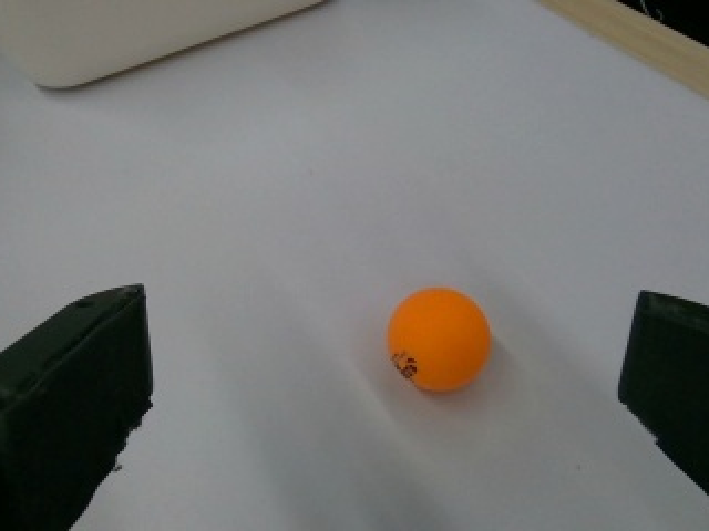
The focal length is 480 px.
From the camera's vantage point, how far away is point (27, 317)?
21.2 cm

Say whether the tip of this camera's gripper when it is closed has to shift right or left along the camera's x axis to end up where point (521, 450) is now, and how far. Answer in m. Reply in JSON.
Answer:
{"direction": "right", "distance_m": 0.058}

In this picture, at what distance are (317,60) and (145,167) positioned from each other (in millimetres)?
138

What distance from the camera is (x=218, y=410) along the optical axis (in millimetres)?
190

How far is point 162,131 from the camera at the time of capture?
0.284 metres

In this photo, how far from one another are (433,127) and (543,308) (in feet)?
0.424

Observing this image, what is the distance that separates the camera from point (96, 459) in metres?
0.070

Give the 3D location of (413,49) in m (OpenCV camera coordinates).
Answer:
(0.040, -0.150, 0.334)

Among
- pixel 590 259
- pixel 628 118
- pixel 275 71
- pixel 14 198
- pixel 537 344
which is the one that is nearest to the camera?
pixel 537 344

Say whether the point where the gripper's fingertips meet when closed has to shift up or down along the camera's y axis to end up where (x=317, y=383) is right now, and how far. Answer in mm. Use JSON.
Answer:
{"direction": "down", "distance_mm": 42}

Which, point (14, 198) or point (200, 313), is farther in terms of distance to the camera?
point (14, 198)

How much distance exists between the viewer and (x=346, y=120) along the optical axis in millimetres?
290

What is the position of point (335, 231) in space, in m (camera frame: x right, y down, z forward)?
(-0.010, -0.017, 0.241)

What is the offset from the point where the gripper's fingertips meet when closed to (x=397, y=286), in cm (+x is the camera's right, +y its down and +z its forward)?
(1.5, 0.3, 11.0)

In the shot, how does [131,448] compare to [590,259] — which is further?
[590,259]

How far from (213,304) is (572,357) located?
0.156 meters

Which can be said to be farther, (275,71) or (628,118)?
(275,71)

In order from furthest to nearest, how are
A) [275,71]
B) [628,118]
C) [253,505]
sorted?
1. [275,71]
2. [628,118]
3. [253,505]

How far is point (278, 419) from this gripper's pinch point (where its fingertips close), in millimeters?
99

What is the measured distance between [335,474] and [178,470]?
0.193 ft

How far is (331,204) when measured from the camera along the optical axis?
0.823 ft

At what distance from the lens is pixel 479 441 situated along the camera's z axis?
183 mm

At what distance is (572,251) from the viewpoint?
234 mm

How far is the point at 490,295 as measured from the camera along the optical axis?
0.722ft

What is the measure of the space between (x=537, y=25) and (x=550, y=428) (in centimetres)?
29.6

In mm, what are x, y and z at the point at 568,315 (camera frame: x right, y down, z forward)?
(93, 22, 214)

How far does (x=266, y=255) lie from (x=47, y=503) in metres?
0.176
